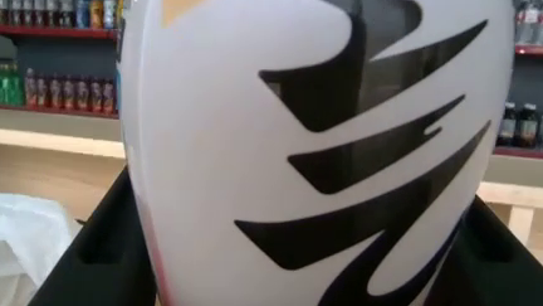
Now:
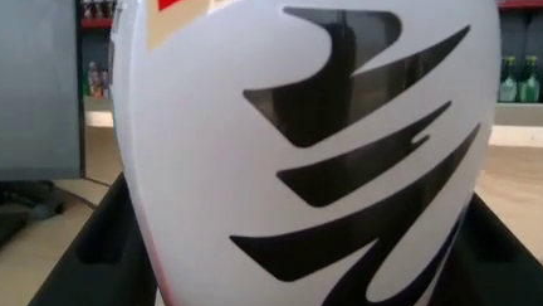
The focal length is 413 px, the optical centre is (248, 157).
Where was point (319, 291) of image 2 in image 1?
moved
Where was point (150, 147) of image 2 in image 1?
moved
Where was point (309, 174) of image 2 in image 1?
moved
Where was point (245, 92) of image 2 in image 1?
moved
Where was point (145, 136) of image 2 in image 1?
moved
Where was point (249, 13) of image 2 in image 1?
moved
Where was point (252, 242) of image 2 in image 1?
moved
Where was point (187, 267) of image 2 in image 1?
moved
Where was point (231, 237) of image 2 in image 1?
moved
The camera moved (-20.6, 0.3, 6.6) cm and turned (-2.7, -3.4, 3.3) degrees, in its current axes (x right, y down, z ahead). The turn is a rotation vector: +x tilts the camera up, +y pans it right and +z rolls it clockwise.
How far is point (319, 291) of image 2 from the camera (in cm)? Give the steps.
Same point in image 1: it moved, so can't triangulate
Depth ≈ 7.1 cm
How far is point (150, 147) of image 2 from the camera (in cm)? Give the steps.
Same point in image 1: it moved, so can't triangulate
Depth ≈ 6.4 cm
